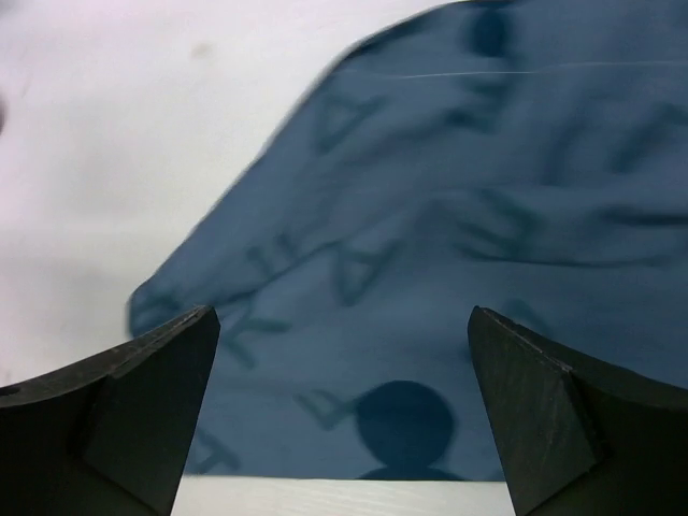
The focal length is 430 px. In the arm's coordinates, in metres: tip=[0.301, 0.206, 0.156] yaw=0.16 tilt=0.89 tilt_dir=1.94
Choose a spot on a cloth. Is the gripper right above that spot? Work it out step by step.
Cloth: at (488, 156)
Spot straight below the gripper: (400, 287)
Offset right in the image ≈ 0.060 m
Offset up in the image ≈ 0.088 m
Image right, in the arm's axes = (cos(yaw), sin(yaw)) = (cos(0.16), sin(0.16)) = (0.987, 0.159)
Image up, in the arm's axes = (-sin(yaw), cos(yaw)) = (-0.159, 0.987)
Move = offset right × image right + offset up × image up = 0.060 × (0.987, 0.159) + 0.088 × (-0.159, 0.987) = (0.045, 0.096) m
Target = tip + move = (0.301, 0.206) + (0.045, 0.096) = (0.346, 0.302) m
Distance to move = √(0.045² + 0.096²) = 0.106 m
Lined up (within 0.02 m)? 0.106 ≥ 0.02, so no
